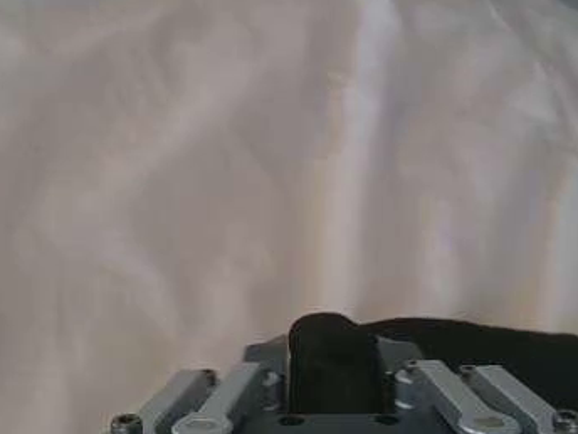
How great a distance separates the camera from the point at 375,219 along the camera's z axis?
0.315 meters

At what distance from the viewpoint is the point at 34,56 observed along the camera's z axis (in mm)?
297

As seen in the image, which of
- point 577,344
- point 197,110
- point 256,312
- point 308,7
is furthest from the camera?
point 308,7

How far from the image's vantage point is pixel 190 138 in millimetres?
310

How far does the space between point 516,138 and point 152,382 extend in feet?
1.178

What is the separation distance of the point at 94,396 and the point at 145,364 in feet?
0.069

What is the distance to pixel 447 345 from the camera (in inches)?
9.73

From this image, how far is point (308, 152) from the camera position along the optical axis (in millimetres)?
347

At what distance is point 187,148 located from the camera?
0.993 feet

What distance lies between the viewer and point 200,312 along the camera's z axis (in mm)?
229

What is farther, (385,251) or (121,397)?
(385,251)

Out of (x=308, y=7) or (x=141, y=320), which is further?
(x=308, y=7)

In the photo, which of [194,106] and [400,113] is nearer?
[194,106]

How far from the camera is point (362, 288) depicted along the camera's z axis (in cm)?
26.8

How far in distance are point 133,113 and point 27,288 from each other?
12.5cm

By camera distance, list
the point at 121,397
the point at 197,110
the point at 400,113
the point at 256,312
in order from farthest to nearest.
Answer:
the point at 400,113 > the point at 197,110 > the point at 256,312 > the point at 121,397

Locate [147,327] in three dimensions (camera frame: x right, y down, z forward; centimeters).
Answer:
(-4.6, 3.5, 21.4)

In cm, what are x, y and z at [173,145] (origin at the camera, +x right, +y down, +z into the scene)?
(-5.2, -3.2, 29.9)

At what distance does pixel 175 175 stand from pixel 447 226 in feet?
0.461

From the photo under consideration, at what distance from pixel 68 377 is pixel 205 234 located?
0.090m

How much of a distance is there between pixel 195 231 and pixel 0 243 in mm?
75

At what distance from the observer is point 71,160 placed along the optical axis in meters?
0.259

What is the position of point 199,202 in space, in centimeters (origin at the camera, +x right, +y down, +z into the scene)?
(-3.7, -0.6, 27.6)
